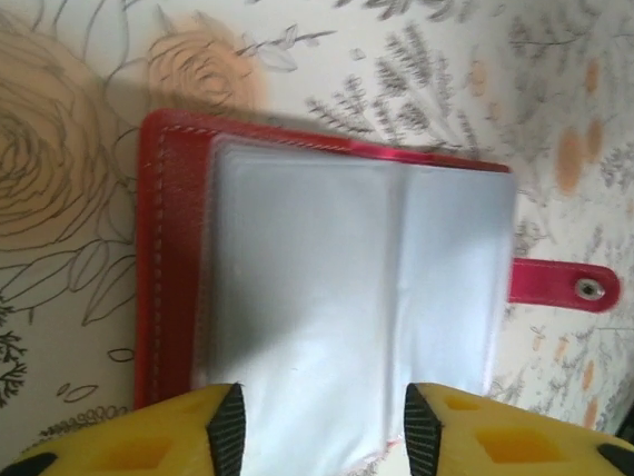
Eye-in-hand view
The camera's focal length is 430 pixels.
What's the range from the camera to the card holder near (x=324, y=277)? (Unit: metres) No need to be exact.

0.11

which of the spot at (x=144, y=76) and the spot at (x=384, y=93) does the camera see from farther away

spot at (x=384, y=93)

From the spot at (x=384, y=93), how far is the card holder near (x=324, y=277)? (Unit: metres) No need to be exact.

0.06

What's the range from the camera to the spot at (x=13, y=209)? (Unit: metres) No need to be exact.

0.08

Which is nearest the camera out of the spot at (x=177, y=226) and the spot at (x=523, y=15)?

spot at (x=177, y=226)

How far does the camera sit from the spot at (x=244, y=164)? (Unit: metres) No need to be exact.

0.09

